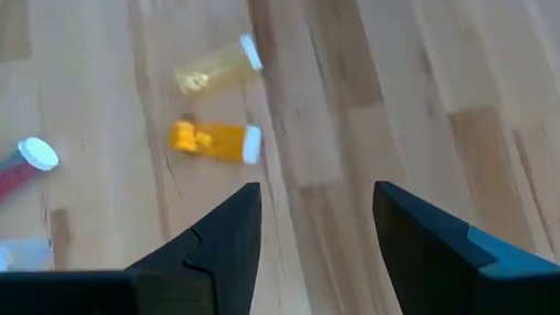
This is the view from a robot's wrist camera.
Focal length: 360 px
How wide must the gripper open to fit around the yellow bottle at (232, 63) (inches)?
1.0 inches
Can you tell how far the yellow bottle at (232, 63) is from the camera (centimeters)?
28.5 centimeters
